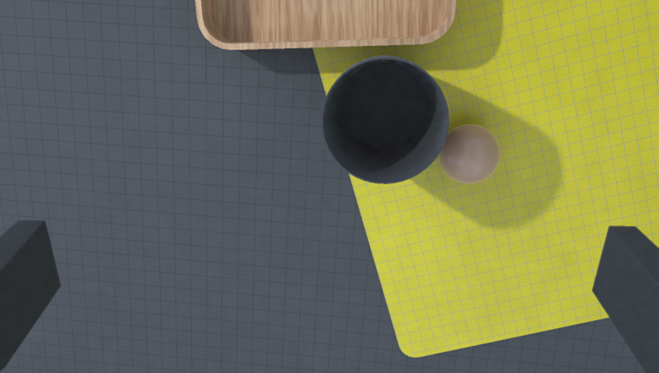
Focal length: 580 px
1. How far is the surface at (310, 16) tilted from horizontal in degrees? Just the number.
0
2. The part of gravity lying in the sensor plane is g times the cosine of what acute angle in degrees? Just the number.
73
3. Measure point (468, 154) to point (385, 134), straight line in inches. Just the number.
2.5
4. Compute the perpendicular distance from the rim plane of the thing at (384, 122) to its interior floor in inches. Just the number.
2.7
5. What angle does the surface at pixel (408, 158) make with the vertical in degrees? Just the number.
5
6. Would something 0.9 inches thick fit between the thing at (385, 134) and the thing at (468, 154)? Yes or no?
No
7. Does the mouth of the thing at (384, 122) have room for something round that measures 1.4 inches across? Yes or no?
Yes
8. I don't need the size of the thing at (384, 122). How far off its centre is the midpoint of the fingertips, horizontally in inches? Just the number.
0.7
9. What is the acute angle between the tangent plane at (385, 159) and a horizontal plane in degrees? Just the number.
83
